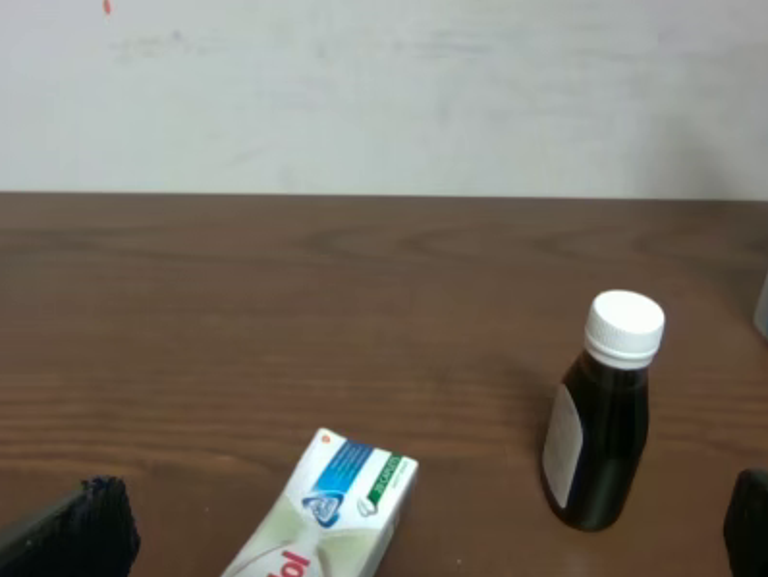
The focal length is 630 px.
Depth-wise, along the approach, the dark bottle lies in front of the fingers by six inches.
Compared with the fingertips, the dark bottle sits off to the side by three inches to the right.
